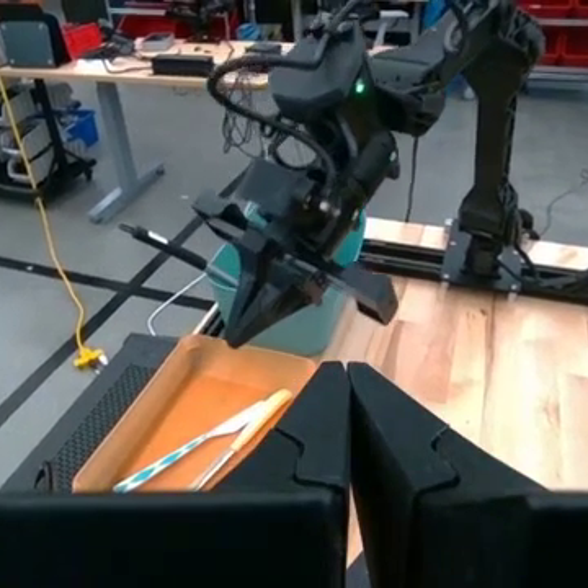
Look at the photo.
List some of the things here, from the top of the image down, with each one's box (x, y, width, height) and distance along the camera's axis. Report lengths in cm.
- red storage bin: [64, 23, 37, 36]; 244.6 cm
- blue plastic bin: [67, 109, 33, 38]; 347.9 cm
- orange tray: [72, 335, 245, 158]; 72.0 cm

